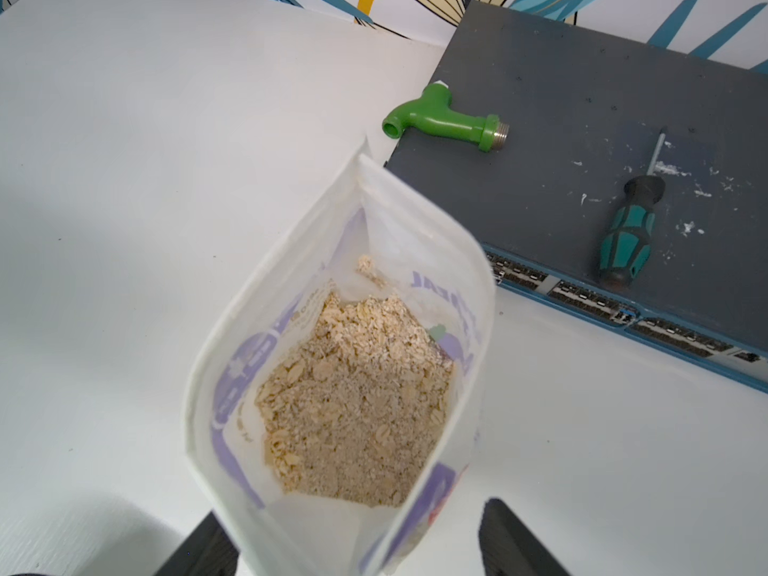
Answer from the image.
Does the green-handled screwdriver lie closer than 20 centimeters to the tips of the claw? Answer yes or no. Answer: no
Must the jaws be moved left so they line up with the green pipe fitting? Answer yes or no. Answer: no
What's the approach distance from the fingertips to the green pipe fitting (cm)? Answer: 29.1 centimeters
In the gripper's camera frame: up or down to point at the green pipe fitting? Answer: up
